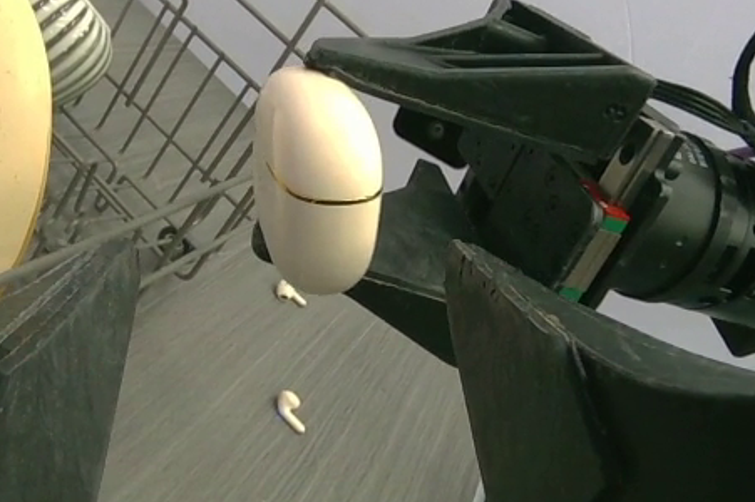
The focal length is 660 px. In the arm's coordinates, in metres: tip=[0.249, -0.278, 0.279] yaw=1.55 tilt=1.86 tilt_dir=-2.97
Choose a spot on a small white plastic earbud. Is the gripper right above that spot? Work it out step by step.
Small white plastic earbud: pixel (288, 400)
Going straight down, the gripper lands at: (291, 257)
Offset right in the image ≈ 0.155 m
Offset up in the image ≈ 0.212 m, after correcting for the viewing angle (in raw pixels, the point is below the landing spot)
Image right, in the arm's axes = (cos(yaw), sin(yaw)) = (cos(1.55), sin(1.55)) = (0.021, 1.000)
Image up, in the arm's axes = (-sin(yaw), cos(yaw)) = (-1.000, 0.021)
Move = offset right × image right + offset up × image up = 0.155 × (0.021, 1.000) + 0.212 × (-1.000, 0.021) = (-0.209, 0.159) m
Goal = tip + move = (0.249, -0.278) + (-0.209, 0.159) = (0.040, -0.119) m
Length of the move = √((-0.209)² + 0.159²) = 0.263 m
Lined up (within 0.02 m)? 0.263 ≥ 0.02, so no
